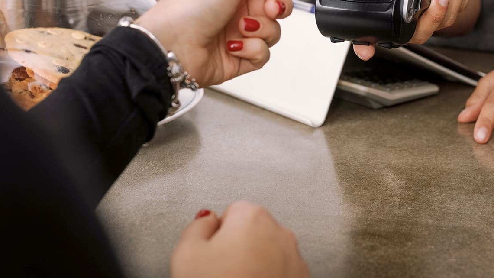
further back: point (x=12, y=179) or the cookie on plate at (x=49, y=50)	The cookie on plate at (x=49, y=50)
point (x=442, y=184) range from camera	41.2 inches
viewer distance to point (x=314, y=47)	45.8 inches
